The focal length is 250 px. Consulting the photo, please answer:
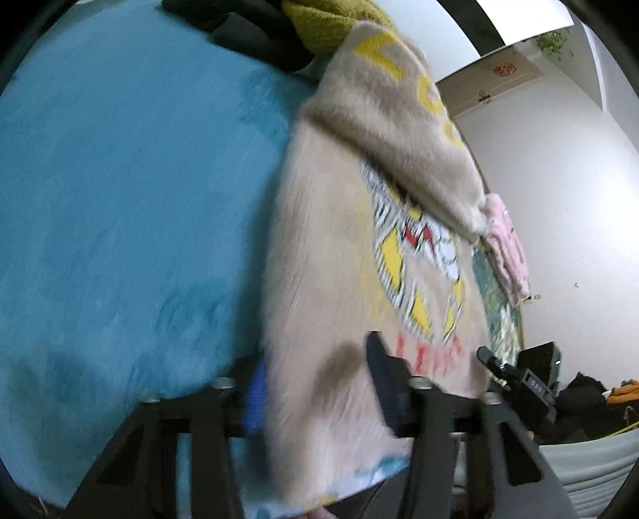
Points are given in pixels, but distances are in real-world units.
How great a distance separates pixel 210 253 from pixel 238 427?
8.5 centimetres

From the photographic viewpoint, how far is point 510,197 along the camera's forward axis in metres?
1.757

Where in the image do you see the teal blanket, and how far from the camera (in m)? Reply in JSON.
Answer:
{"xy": [120, 207], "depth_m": 0.090}

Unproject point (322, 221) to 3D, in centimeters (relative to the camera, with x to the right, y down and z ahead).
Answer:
(0.3, -3.3, 15.0)

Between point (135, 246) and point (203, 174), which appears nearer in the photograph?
point (135, 246)

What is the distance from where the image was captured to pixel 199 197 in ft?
0.393

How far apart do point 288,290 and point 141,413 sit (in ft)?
0.293

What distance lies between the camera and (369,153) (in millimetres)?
207

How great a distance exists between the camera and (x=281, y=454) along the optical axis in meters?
0.097

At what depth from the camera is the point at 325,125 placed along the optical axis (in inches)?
7.26

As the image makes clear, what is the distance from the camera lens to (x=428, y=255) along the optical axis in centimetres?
23.4

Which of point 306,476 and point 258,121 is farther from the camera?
point 258,121

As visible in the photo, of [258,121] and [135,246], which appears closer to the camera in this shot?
[135,246]

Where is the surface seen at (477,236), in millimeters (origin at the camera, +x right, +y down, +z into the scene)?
(254, -62, 331)

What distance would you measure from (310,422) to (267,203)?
0.129m

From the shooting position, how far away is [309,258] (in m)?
0.135

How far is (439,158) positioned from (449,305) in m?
0.157

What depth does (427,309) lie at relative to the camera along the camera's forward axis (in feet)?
0.661

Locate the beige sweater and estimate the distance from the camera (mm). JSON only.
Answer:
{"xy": [339, 288], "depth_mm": 143}
